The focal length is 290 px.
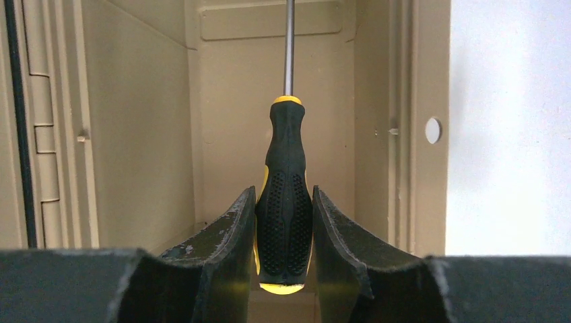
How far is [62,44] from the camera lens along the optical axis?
181 millimetres

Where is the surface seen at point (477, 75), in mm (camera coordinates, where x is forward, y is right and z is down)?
(313, 206, -94)

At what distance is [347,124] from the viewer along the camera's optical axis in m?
0.331

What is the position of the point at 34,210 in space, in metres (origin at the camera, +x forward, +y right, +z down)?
(0.180, -0.159, 0.031)

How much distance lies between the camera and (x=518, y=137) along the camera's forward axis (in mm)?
314

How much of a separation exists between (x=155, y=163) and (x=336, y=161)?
19.1 centimetres

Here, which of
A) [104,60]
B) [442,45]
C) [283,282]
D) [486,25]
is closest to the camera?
[283,282]

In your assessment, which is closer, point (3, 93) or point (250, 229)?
point (250, 229)

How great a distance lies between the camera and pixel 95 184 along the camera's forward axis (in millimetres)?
199

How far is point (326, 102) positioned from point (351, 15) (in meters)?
0.098

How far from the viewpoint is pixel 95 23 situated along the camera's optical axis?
200 mm

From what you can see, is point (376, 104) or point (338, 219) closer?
point (338, 219)

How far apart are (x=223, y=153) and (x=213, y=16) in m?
0.161

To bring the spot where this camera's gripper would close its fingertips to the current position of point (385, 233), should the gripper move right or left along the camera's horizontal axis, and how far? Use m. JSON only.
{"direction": "right", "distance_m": 0.064}

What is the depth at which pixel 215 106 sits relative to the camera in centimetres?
34.4

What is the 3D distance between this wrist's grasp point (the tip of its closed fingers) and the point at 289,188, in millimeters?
24

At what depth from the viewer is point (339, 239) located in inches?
3.25

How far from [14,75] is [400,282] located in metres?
0.232

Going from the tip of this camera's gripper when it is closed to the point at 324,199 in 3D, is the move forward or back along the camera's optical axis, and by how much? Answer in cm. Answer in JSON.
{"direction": "back", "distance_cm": 2.7}

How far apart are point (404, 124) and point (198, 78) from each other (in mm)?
257

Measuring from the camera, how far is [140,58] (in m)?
0.248

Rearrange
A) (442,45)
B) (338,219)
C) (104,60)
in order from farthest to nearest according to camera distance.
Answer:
(104,60) > (442,45) > (338,219)

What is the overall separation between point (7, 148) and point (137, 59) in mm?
115

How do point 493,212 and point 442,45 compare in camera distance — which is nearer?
point 442,45

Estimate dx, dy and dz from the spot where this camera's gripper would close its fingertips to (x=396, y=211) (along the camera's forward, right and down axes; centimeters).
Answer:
(2.3, 6.7, 1.3)

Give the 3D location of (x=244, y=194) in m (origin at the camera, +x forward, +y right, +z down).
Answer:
(0.131, -0.019, 0.015)

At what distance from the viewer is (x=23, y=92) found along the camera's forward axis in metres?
0.173
